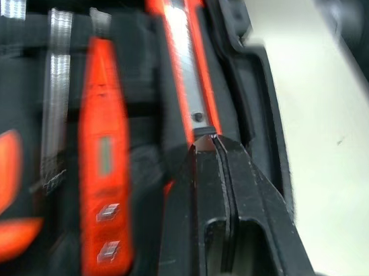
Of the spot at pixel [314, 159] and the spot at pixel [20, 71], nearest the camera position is the spot at pixel [20, 71].
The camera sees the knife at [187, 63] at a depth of 5 inches.
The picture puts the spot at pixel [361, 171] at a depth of 5 inches.
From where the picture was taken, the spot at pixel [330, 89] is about 6 inches away.
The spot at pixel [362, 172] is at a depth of 5 inches.
